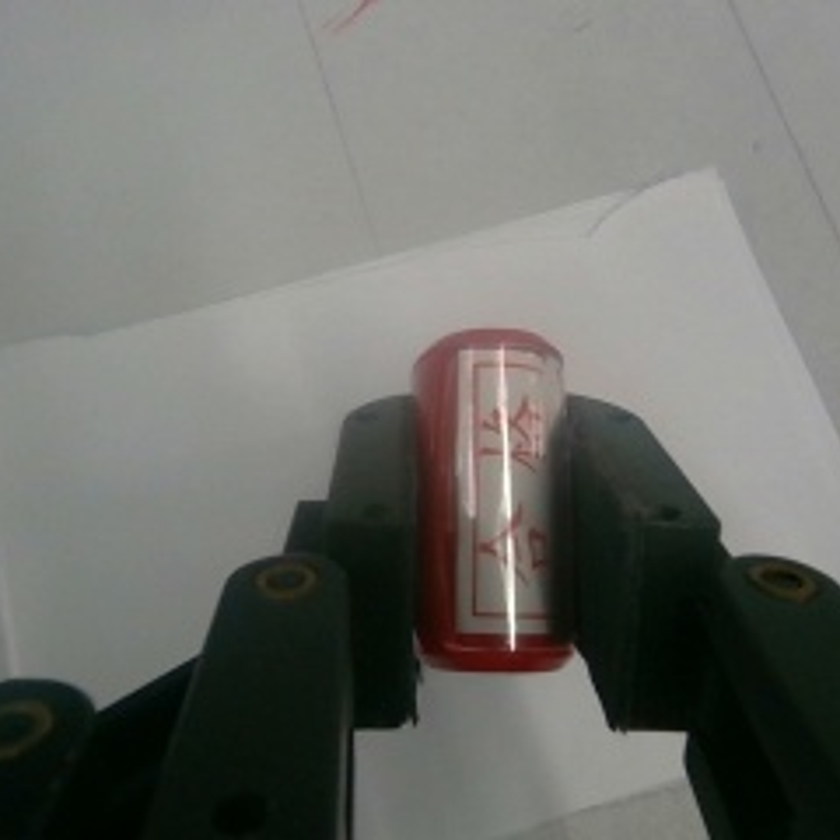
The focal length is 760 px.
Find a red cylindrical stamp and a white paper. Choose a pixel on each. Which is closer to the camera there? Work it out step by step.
Red cylindrical stamp: pixel (488, 372), depth ≈ 9.7 cm
White paper: pixel (155, 428), depth ≈ 14.0 cm
Depths: 9.7 < 14.0
Closer: red cylindrical stamp
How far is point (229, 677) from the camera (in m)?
0.058
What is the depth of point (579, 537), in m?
0.089
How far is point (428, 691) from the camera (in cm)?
12.9
